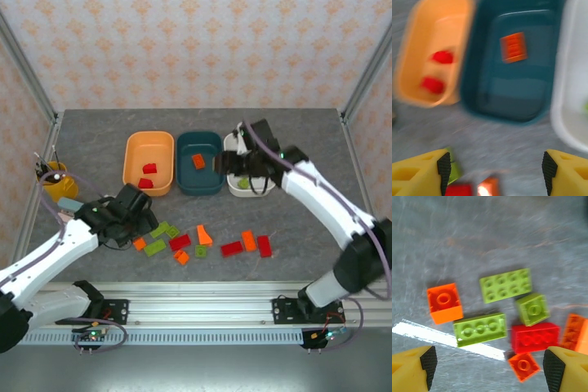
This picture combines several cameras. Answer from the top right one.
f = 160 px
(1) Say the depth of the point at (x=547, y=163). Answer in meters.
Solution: 0.085 m.
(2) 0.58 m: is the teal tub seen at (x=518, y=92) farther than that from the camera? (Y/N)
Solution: N.
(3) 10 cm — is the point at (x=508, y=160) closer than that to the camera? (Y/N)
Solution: N.
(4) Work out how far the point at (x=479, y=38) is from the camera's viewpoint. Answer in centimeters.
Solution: 31.7 cm.
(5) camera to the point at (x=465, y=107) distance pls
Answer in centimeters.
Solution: 27.9 cm.
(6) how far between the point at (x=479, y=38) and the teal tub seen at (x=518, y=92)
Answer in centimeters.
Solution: 13.2 cm.
